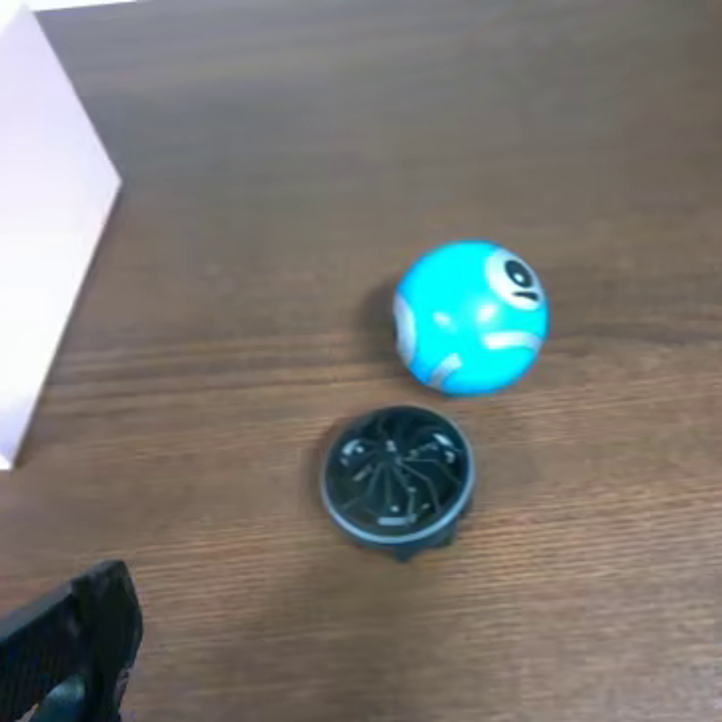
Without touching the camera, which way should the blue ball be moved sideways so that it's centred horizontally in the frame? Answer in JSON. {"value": "left"}
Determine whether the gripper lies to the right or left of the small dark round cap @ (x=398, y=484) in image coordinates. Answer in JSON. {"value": "right"}
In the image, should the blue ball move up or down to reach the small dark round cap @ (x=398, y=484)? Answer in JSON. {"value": "down"}
